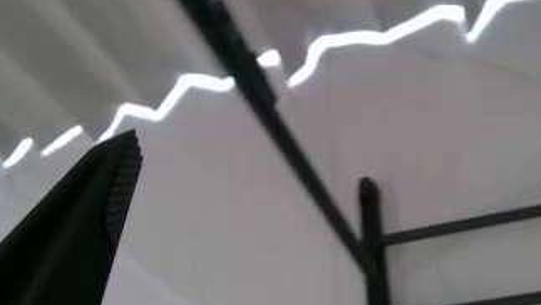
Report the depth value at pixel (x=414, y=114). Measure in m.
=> 1.05 m
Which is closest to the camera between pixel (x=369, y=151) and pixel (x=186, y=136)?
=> pixel (x=369, y=151)
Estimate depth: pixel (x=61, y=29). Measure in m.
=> 1.22 m
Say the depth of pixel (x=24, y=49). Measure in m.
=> 1.26 m
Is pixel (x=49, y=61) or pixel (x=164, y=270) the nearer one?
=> pixel (x=164, y=270)
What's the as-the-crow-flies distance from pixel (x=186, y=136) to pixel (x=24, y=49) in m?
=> 0.41 m
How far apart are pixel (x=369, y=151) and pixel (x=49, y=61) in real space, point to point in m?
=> 0.77 m
